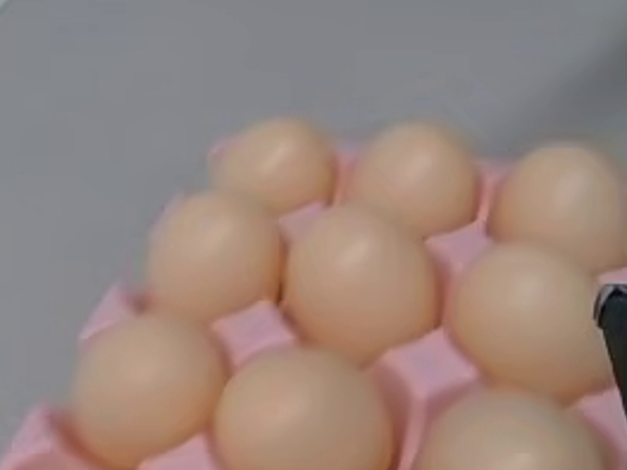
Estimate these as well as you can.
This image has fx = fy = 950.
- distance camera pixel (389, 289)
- 23.4 centimeters
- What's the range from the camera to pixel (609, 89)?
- 36.3 centimeters
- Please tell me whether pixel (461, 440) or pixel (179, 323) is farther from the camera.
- pixel (179, 323)
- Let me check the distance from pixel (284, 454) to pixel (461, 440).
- 3.5 centimeters
